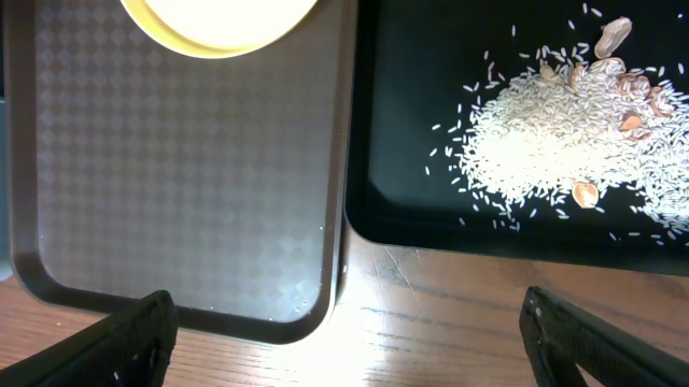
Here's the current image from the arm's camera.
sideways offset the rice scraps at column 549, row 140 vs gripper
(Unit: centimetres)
The left-right offset of the rice scraps at column 549, row 140 with respect to the end effector is 14.1 centimetres to the right.
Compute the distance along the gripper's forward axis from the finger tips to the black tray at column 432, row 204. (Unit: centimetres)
For the fingertips to be even with the black tray at column 432, row 204, the arm must advance 15.9 centimetres.
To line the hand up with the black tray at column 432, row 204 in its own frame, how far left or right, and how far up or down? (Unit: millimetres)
The alignment correction needed for the black tray at column 432, row 204 in the end effector's frame is 66 millimetres to the right and 44 millimetres down.
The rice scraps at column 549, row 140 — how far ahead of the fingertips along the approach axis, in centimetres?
Projected onto the approach axis, the distance from the fingertips to the rice scraps at column 549, row 140 comes to 15.9 centimetres.
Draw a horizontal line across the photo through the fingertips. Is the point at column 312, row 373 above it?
No.
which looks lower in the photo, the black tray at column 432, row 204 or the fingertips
The fingertips are lower in the photo.
